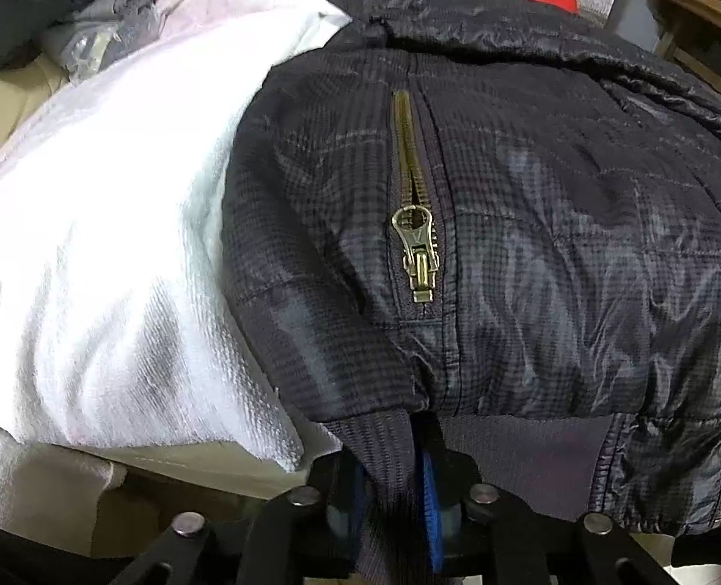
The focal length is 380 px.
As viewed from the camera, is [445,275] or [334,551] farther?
[445,275]

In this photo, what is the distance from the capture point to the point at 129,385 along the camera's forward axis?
0.452 feet

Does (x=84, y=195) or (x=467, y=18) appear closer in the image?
(x=84, y=195)

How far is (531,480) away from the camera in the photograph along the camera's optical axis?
0.461 feet

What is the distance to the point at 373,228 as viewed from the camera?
0.410 feet

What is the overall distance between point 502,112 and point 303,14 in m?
0.369

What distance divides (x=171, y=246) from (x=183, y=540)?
118 mm

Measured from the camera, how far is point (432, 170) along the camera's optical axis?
5.35 inches

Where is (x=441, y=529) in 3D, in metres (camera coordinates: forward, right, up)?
(0.064, 0.016, -0.048)

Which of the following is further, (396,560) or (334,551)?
(396,560)

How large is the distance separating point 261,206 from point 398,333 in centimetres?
6.1

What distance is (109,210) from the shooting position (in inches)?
6.76

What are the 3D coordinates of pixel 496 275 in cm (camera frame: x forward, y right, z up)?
(11.8, 4.5, 0.6)

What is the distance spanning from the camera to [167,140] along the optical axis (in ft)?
0.649

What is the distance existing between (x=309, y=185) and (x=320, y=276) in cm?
4.6

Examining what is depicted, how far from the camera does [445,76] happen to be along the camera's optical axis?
20.6 cm

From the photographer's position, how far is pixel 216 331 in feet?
0.433

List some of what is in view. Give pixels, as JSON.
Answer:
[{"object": "dark quilted jacket", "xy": [561, 248]}]
